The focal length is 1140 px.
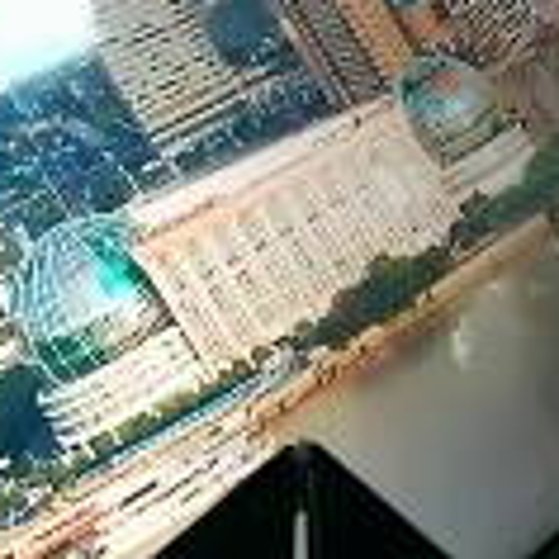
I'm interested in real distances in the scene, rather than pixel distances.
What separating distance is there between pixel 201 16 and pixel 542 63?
198mm

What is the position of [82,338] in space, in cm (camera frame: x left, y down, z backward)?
(8.4, 2.5, -48.6)

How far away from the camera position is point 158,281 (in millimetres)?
507

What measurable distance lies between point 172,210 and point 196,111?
51 mm

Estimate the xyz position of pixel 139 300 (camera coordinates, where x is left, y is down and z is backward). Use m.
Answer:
(0.061, 0.009, -0.501)

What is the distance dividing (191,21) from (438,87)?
0.135 m

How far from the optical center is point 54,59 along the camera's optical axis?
510 millimetres

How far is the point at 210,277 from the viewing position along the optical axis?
0.517 meters

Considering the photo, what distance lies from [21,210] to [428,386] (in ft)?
0.693

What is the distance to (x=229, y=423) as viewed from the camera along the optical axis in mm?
504

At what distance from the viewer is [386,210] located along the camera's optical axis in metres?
0.564

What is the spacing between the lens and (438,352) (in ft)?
1.837

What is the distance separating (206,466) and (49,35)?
0.204m

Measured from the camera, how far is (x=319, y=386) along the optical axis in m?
0.528

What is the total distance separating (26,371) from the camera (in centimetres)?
47.2

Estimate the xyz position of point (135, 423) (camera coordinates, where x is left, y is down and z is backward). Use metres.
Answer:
(0.062, 0.062, -0.487)

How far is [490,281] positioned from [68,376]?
225mm

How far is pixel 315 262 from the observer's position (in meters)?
0.541
